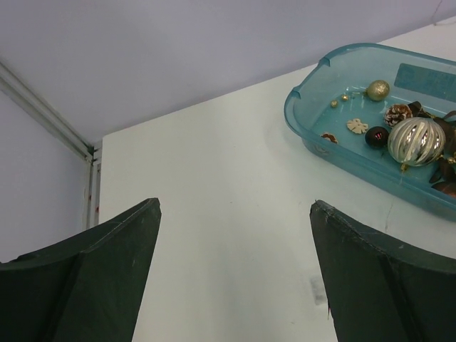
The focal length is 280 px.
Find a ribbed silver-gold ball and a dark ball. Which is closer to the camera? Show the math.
Ribbed silver-gold ball: pixel (417, 141), depth: about 40.3 cm
Dark ball: pixel (377, 136), depth: about 46.3 cm
Depths: 40.3 < 46.3
Answer: ribbed silver-gold ball
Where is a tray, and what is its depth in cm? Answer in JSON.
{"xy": [299, 117], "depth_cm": 49.4}
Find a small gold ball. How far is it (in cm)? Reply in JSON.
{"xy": [377, 90], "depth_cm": 52.0}
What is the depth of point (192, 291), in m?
0.423
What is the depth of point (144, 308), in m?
0.426
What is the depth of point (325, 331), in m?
0.358
